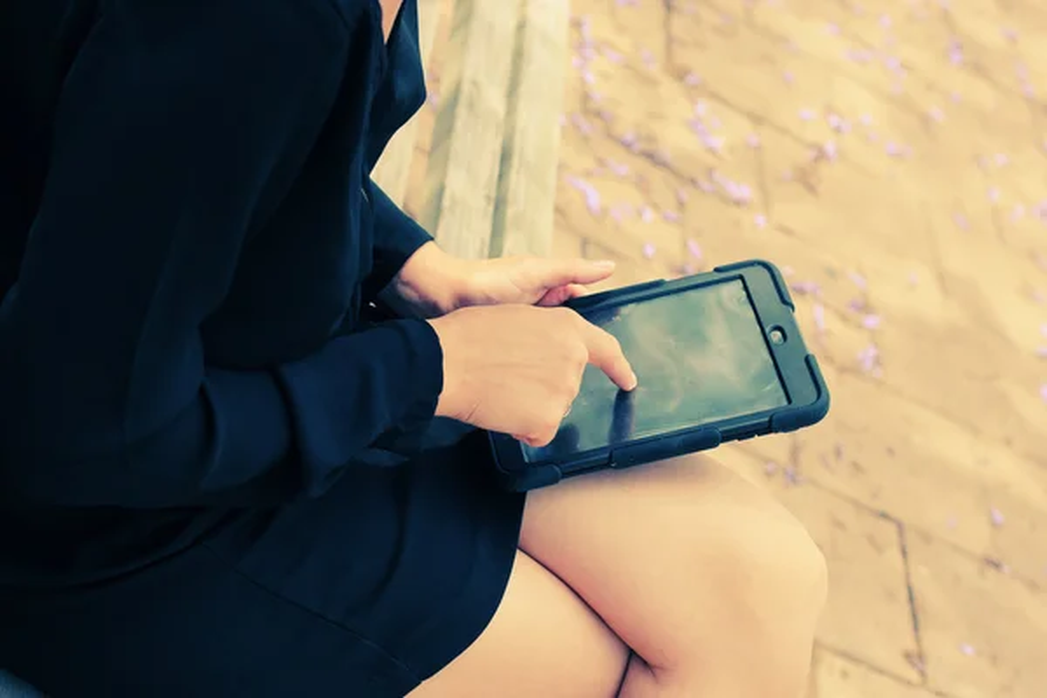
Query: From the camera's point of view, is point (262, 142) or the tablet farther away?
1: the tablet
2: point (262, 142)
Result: 1
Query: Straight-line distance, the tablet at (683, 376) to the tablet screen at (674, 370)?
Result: 0.7cm
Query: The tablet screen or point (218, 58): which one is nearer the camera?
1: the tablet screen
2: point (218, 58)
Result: 2
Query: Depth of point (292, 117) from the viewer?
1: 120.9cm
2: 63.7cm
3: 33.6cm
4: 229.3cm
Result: 2
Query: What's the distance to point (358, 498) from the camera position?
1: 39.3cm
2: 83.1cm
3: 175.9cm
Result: 2
